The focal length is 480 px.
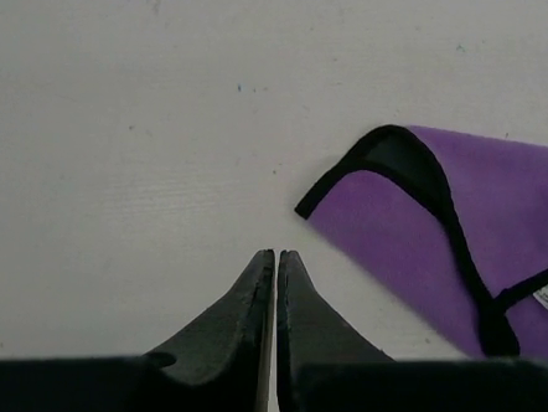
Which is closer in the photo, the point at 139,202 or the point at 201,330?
the point at 201,330

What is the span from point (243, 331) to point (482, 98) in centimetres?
29.9

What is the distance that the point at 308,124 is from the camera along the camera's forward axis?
0.327 m

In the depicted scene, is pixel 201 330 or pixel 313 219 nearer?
pixel 201 330

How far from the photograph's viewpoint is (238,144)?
32.7 cm

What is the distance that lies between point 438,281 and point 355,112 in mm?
124

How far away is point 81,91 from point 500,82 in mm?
292

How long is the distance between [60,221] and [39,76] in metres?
0.102

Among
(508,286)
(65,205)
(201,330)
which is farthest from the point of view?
(65,205)

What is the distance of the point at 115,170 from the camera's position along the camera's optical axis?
1.076 ft

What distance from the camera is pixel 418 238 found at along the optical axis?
30.5cm

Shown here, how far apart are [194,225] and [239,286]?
21.3 centimetres

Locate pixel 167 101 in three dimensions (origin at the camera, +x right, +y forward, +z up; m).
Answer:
(-0.072, 0.332, 0.072)

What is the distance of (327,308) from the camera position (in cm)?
9.8

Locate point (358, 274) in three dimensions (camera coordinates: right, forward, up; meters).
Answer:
(0.056, 0.316, -0.045)

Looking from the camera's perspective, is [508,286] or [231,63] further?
[231,63]

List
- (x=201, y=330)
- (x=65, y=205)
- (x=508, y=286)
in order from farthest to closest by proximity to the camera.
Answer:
(x=65, y=205), (x=508, y=286), (x=201, y=330)

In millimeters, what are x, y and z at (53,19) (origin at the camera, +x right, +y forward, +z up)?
(-155, 341, 132)

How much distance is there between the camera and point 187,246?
32.1 centimetres

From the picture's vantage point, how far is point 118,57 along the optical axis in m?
0.336

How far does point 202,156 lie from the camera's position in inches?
12.87

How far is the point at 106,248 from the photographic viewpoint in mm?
323

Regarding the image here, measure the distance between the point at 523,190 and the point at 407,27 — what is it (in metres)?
0.139
